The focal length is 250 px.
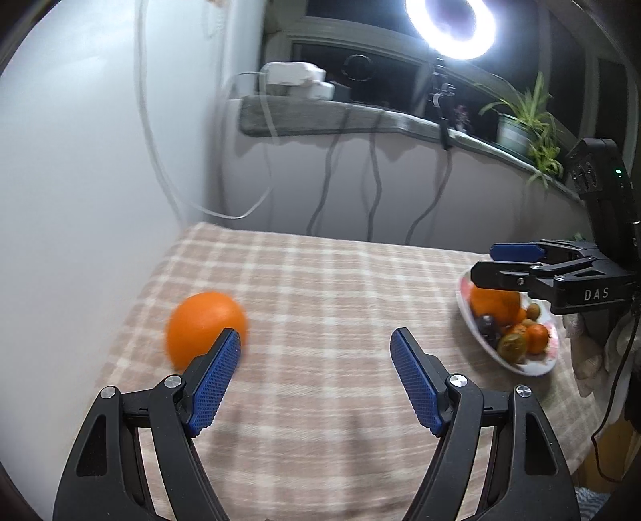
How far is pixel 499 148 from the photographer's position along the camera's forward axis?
1.580 feet

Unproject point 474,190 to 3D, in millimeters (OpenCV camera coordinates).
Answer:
(385, -184, 486)

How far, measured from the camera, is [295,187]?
0.50 metres

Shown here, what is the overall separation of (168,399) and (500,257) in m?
0.27

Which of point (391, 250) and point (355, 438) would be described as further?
point (391, 250)

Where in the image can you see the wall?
(80, 160)

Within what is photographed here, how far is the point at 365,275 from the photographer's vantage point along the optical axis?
299 millimetres

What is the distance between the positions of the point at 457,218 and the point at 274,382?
0.57 m

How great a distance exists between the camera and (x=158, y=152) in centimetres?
23.4

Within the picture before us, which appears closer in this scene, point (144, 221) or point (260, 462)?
point (260, 462)

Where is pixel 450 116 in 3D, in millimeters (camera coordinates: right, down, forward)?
(329, -363, 449)

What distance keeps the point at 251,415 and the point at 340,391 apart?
74 mm

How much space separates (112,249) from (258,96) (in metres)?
0.36

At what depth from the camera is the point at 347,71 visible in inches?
35.79

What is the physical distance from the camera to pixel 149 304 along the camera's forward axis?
21.9 cm

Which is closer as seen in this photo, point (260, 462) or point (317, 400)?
point (260, 462)

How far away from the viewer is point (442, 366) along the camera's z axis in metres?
0.08

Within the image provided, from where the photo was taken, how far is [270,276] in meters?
0.28
